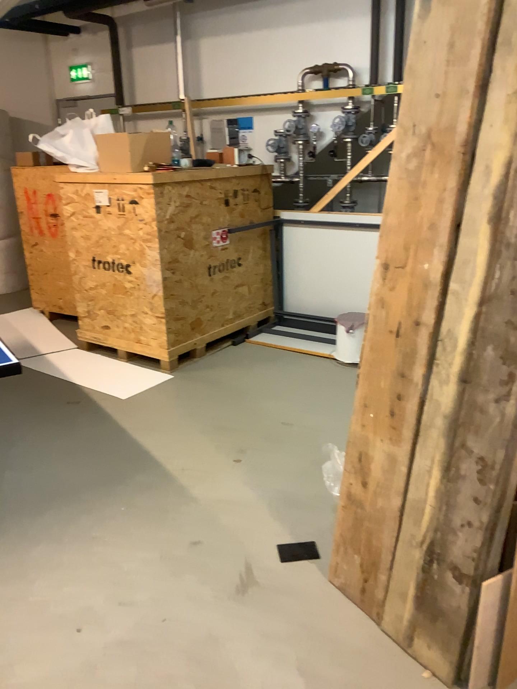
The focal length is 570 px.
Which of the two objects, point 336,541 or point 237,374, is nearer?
point 336,541

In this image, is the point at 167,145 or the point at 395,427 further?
the point at 167,145

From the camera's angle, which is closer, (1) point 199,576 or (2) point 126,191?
(1) point 199,576

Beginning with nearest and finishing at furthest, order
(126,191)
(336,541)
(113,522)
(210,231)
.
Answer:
(336,541)
(113,522)
(126,191)
(210,231)

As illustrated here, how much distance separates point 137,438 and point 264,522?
3.40 feet

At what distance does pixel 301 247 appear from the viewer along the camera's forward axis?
4.90m

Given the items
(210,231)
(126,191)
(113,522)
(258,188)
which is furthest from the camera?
(258,188)

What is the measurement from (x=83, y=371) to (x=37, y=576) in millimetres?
2099

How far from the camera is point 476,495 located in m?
1.56

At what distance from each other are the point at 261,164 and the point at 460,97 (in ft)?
11.2

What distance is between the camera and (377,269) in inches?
72.7

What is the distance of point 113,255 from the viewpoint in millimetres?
4148

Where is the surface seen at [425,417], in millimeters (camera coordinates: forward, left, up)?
(1689, -497, -237)

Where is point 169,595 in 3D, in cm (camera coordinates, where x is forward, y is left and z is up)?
(205, 31, -92)

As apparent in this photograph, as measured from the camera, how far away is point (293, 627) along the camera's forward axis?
190cm

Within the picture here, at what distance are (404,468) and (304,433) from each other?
1.44 metres

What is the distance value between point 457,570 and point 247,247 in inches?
137

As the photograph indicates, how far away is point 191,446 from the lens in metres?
3.08

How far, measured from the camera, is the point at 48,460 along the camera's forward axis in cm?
297

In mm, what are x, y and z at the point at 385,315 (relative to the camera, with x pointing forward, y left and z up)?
(1818, -406, 70)

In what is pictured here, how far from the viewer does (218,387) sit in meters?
3.82

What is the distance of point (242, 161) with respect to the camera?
4.79 m

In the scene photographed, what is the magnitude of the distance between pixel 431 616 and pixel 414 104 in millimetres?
1524
